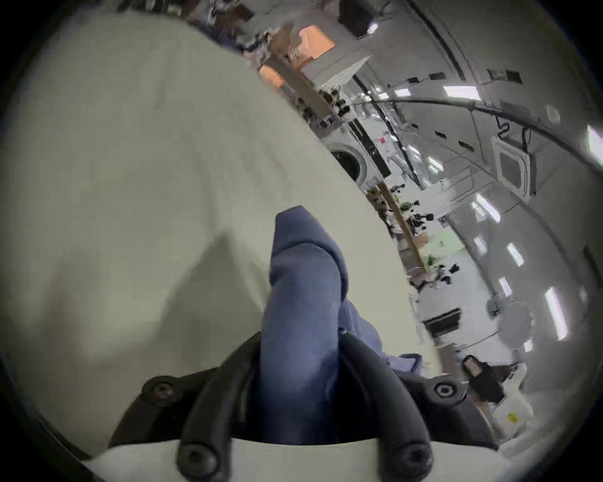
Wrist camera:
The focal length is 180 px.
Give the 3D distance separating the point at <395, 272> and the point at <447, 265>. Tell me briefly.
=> Best guess: 163.3 inches.
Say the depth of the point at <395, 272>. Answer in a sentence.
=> That's 29.8 inches.
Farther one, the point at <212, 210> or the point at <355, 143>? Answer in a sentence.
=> The more distant is the point at <355, 143>.
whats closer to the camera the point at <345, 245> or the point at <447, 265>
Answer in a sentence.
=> I'd say the point at <345, 245>.
